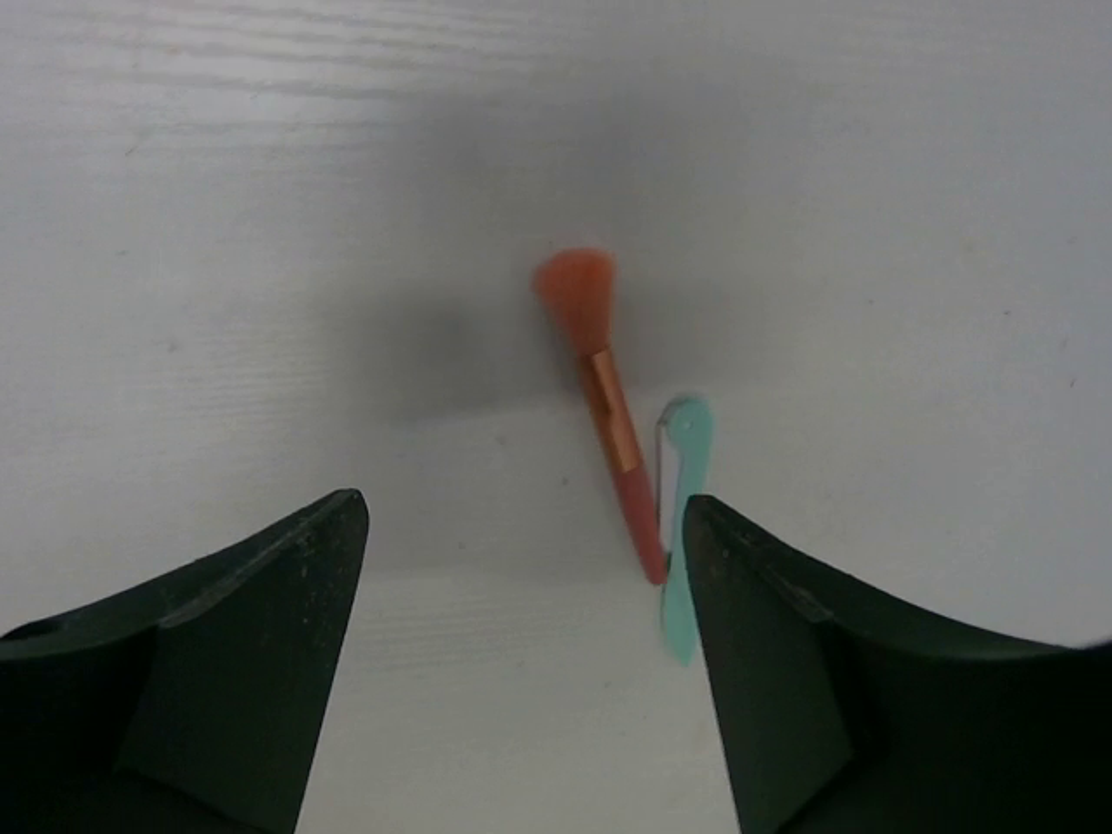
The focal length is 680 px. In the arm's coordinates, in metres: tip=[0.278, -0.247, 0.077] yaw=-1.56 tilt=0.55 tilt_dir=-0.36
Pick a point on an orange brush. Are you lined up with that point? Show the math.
Orange brush: pixel (574, 285)
Where the gripper would land: (489, 415)
Error right in the picture ≈ 0.023 m
Error up in the picture ≈ 0.038 m
Picture right, in the arm's axes = (cos(yaw), sin(yaw)) = (cos(-1.56), sin(-1.56)) = (0.011, -1.000)
Picture up, in the arm's axes = (-sin(yaw), cos(yaw)) = (1.000, 0.011)
Move = error right × picture right + error up × picture up = 0.023 × (0.011, -1.000) + 0.038 × (1.000, 0.011) = (0.038, -0.023) m
New position = tip + move = (0.278, -0.247) + (0.038, -0.023) = (0.316, -0.270) m
Length of the move = √(0.038² + (-0.023)²) = 0.044 m
Lined up (within 0.02 m)? 0.044 ≥ 0.02, so no
